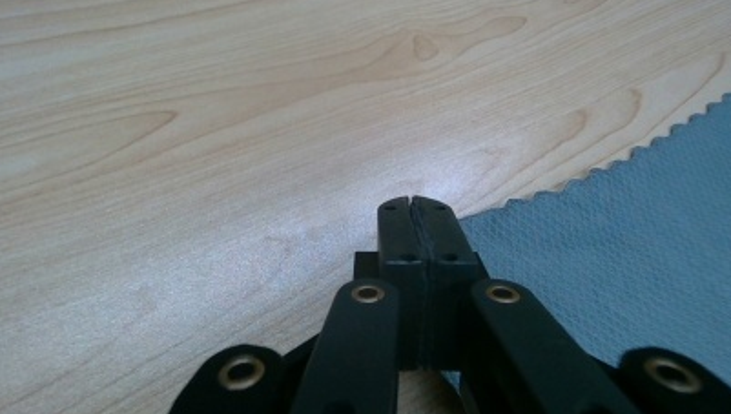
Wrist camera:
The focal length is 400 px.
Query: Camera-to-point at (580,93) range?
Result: around 17.2cm
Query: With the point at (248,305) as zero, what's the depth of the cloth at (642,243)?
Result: around 2.3cm
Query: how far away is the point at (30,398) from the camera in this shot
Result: around 10.2cm
